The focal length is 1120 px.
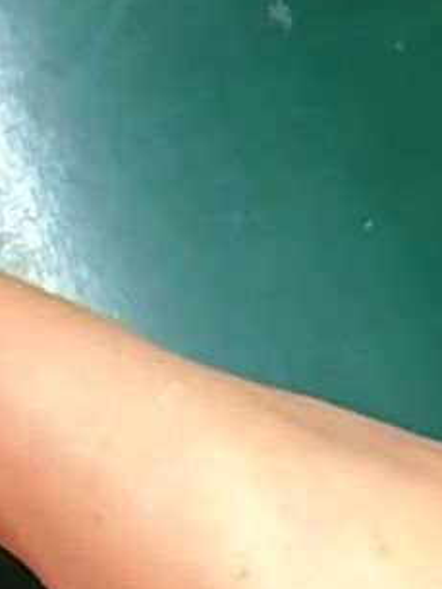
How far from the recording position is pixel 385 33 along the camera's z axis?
318 mm

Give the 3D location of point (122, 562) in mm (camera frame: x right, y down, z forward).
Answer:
(-12, 34, 141)

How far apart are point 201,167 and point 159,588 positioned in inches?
6.66

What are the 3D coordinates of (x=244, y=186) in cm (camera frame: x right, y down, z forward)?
(0.6, -2.8, 29.2)

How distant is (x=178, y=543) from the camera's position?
140 millimetres

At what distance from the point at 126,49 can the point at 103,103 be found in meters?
0.019

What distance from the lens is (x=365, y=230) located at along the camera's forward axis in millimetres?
287

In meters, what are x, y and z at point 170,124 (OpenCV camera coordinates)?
(-0.013, -0.045, 0.298)

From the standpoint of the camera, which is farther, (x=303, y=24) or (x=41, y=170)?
(x=303, y=24)

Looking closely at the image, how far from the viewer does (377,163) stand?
0.972 ft

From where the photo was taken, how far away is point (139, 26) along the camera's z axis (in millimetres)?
310

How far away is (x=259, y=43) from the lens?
0.311 m

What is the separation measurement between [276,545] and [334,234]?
155 millimetres

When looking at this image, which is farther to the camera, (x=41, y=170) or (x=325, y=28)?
(x=325, y=28)

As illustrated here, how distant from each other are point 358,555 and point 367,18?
0.212 meters

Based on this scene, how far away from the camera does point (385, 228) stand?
0.288 m

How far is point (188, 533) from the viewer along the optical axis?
0.140 meters

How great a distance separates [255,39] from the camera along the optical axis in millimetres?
312

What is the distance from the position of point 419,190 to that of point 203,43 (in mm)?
71

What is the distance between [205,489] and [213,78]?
18.2 centimetres
